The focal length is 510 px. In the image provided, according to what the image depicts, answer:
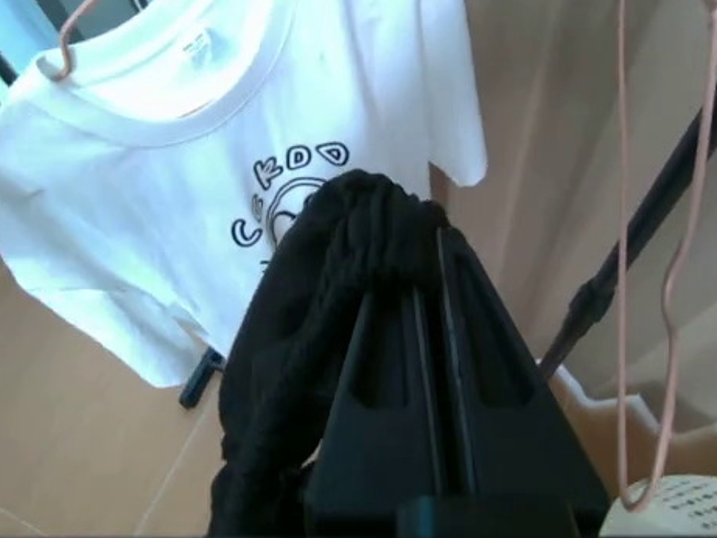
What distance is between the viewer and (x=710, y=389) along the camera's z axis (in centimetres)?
95.5

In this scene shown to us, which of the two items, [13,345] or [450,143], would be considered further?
[13,345]

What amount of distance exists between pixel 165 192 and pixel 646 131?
493mm

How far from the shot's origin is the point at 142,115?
1.287 ft

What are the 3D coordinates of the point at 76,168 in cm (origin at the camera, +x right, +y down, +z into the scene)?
(-21.2, -7.6, 39.3)

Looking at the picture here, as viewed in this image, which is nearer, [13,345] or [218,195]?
[218,195]

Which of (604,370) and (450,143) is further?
(604,370)

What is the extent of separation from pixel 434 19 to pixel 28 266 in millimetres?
413

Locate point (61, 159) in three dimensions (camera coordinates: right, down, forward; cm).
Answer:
(-21.7, -8.0, 38.1)

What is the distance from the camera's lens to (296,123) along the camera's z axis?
492 mm

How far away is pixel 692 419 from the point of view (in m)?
1.087

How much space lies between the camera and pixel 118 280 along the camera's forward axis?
19.49 inches

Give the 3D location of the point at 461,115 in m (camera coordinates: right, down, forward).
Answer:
(0.116, -0.172, 0.565)

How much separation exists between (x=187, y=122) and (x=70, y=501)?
122.9cm

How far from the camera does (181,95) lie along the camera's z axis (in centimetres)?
40.3

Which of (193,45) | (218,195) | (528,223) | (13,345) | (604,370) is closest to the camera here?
(193,45)

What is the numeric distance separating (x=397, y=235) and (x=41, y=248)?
402 millimetres

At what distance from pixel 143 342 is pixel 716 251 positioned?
716 millimetres

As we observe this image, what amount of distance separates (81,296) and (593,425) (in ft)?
3.815

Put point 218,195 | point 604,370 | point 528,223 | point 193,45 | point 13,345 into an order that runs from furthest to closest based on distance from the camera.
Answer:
point 13,345 → point 604,370 → point 528,223 → point 218,195 → point 193,45

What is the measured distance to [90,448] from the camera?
1.325 m

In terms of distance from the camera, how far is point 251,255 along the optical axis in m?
0.564

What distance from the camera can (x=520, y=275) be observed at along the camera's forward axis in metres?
0.980
